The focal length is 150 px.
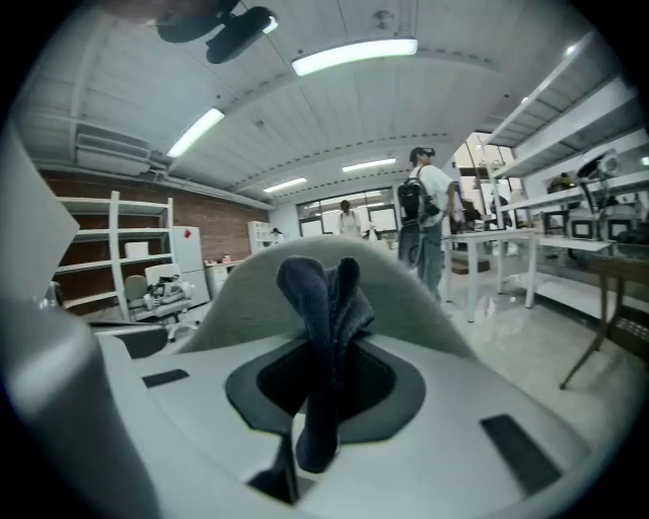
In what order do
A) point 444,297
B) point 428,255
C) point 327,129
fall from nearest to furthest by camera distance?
point 428,255, point 444,297, point 327,129

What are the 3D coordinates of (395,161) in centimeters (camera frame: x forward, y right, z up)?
(365.0, 187.6, 262.9)

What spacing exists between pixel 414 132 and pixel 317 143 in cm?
202.0

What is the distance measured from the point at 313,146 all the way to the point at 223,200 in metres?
2.94

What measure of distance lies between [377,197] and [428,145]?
2.27 meters

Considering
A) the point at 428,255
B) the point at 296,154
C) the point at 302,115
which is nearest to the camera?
the point at 428,255

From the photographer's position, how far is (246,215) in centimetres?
463.5

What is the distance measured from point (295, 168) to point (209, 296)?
3555 mm

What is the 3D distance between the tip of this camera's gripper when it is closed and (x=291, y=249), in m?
0.13

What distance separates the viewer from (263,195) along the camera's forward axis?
4.84 meters

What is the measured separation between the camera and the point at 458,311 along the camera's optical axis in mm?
1229

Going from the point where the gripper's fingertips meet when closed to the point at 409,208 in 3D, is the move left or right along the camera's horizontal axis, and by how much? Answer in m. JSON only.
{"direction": "right", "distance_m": 0.764}

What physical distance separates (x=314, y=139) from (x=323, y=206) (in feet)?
8.29

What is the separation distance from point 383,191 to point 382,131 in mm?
2348

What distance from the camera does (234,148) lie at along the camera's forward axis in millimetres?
2337

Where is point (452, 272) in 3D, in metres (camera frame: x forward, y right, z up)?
(2.586, 2.514, -0.323)

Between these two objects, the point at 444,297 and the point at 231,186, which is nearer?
the point at 444,297

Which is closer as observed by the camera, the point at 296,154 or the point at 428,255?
the point at 428,255

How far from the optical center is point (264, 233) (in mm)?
5081

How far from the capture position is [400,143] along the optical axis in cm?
265.5

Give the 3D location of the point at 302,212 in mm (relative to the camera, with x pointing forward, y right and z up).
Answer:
(5201, -900, 1541)

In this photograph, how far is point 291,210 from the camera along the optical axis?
528.7 cm

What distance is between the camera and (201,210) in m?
3.07

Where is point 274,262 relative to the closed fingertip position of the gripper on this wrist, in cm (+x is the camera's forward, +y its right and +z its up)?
(10.5, -7.0, 4.5)

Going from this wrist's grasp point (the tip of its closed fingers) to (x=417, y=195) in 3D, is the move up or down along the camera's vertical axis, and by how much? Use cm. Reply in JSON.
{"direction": "up", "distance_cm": 58.9}

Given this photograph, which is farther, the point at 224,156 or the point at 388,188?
the point at 388,188

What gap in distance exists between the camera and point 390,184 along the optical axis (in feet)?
14.77
